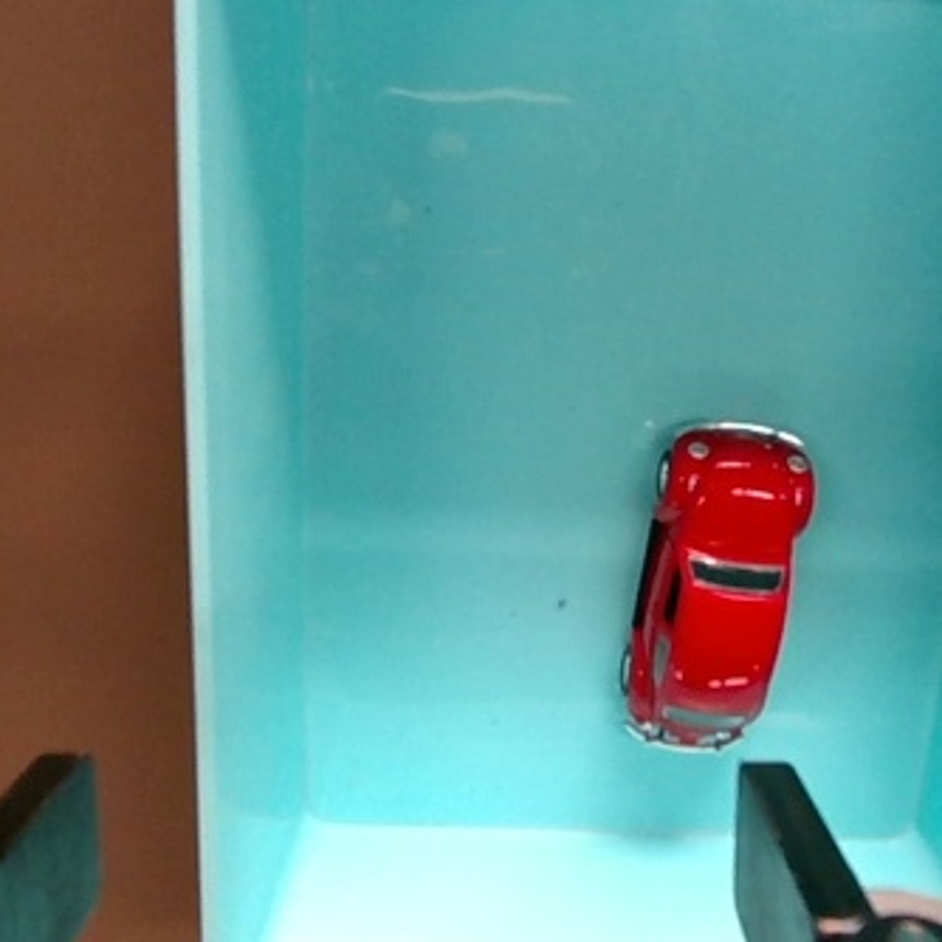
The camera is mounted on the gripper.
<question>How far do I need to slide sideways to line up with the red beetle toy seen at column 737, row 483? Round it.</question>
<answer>right: 8 cm</answer>
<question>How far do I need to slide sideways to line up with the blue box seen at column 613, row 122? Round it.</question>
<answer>right: 5 cm</answer>
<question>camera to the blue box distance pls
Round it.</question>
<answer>34 cm</answer>
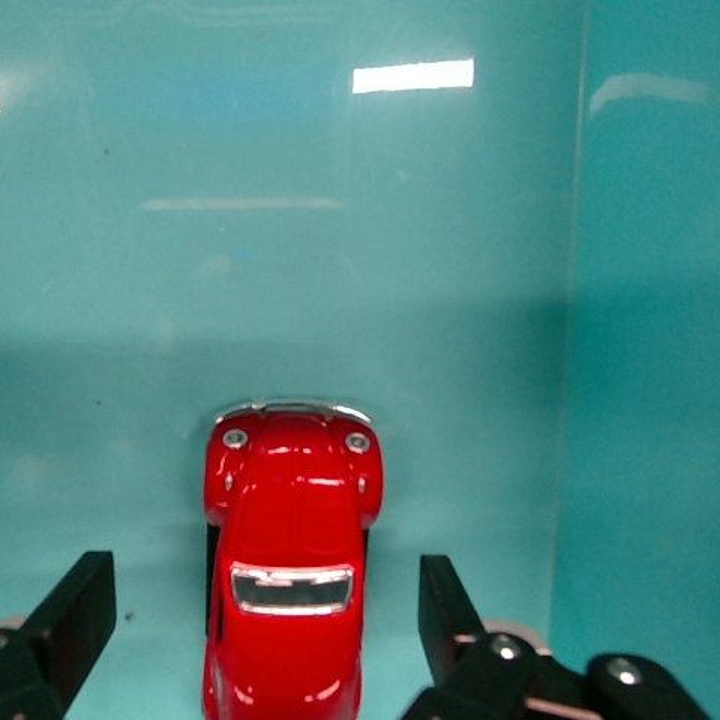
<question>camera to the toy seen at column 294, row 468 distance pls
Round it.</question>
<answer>18 cm</answer>
